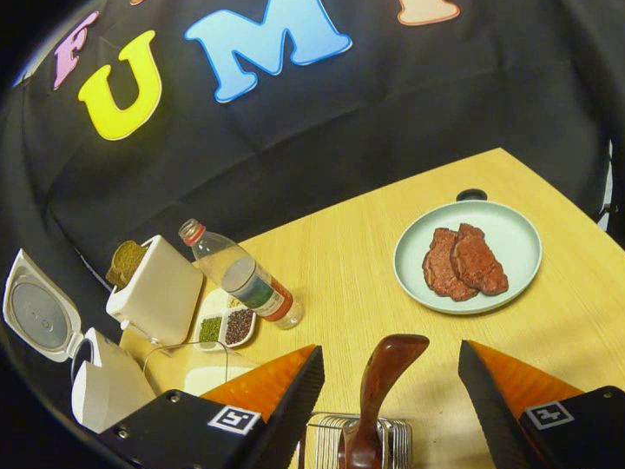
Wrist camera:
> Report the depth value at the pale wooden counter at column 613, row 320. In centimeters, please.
Approx. 14.6 cm.
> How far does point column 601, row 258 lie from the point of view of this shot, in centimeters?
Approx. 19.9 cm.
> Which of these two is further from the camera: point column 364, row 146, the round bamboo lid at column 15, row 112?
Not visible.
